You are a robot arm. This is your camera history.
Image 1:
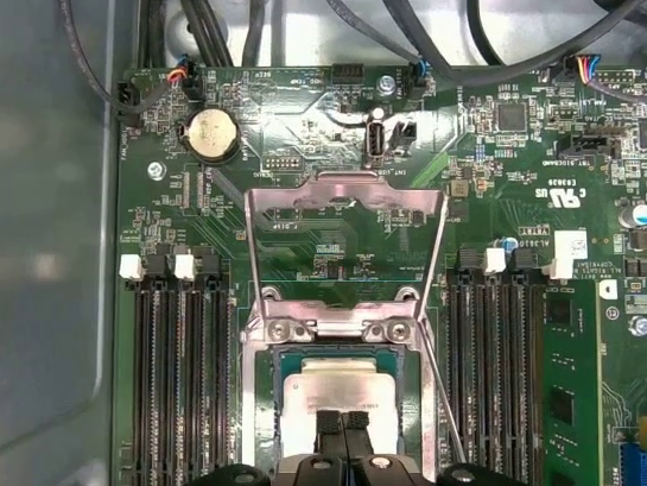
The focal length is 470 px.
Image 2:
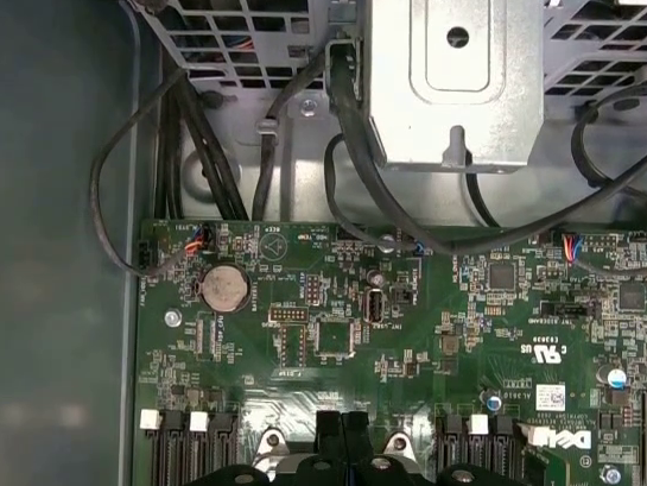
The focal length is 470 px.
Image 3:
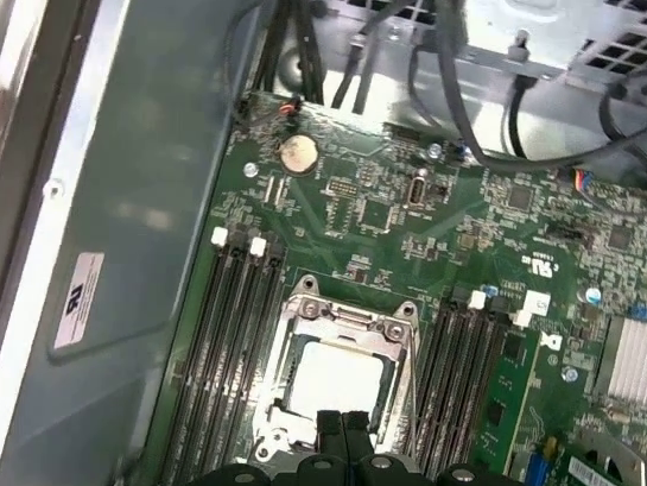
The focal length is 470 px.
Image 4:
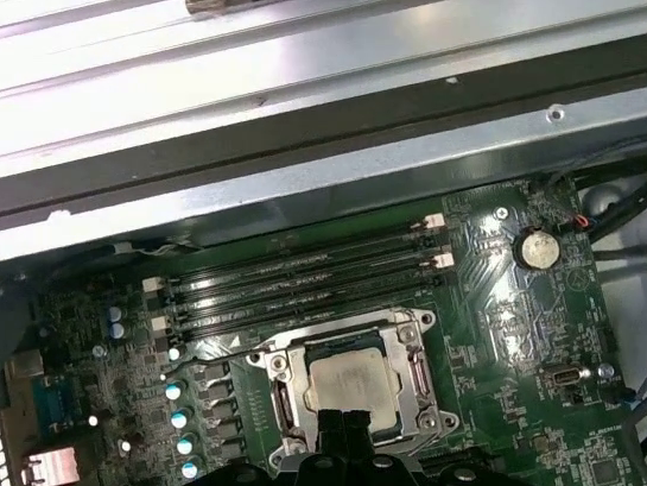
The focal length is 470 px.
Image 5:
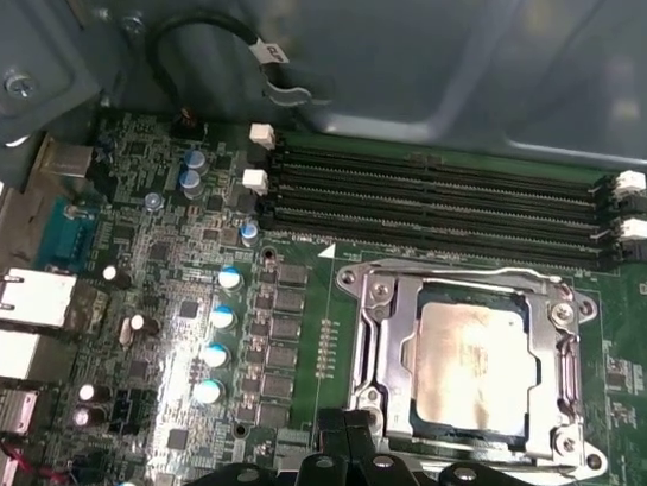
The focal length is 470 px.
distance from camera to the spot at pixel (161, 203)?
189mm
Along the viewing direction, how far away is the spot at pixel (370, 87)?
182mm
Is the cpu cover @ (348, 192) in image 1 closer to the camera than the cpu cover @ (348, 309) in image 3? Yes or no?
yes
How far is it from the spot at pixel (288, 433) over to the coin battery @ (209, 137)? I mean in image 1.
118mm
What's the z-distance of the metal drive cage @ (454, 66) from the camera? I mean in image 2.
131mm
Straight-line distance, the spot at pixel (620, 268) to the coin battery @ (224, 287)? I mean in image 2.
176mm
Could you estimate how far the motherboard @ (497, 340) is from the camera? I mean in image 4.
252mm
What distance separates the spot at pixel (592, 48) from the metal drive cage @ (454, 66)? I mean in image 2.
79mm
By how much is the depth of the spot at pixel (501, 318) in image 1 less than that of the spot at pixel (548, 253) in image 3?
72mm
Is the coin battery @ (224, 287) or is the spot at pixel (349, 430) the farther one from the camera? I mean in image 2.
the coin battery @ (224, 287)
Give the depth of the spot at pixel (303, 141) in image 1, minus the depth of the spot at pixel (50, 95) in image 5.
55mm
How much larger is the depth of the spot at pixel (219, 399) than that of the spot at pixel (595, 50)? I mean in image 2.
30mm
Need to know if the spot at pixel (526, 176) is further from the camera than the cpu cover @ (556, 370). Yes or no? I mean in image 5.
yes
